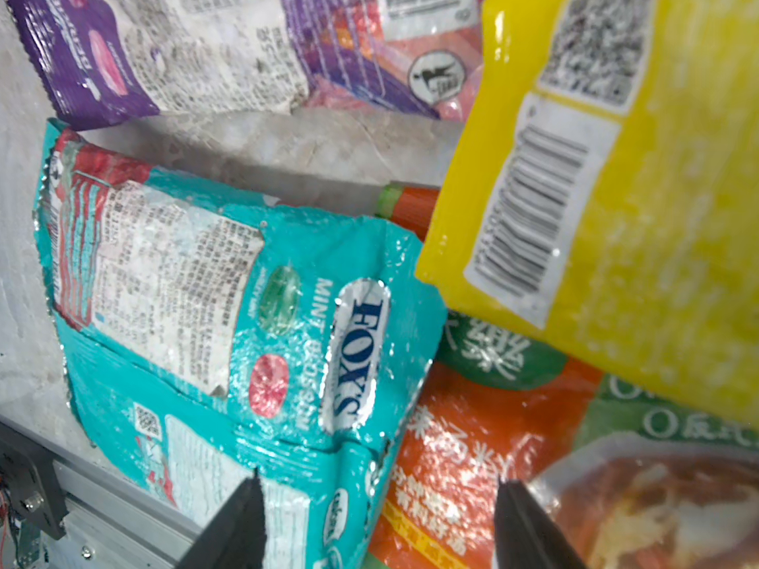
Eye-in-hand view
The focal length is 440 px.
If this photo were mirrored horizontally, would the teal packet at (249, 321) appear to the right or left of the yellow packet at (742, 203)? -> right
In a mirror-image copy of this photo, is the teal packet at (249, 321) to the right or left of the yellow packet at (742, 203)? -> right
First claim: the yellow packet at (742, 203) is nearer the camera than the teal packet at (249, 321). Second claim: the teal packet at (249, 321) is nearer the camera than the yellow packet at (742, 203). Which is false, the second claim or the first claim? -> the second claim
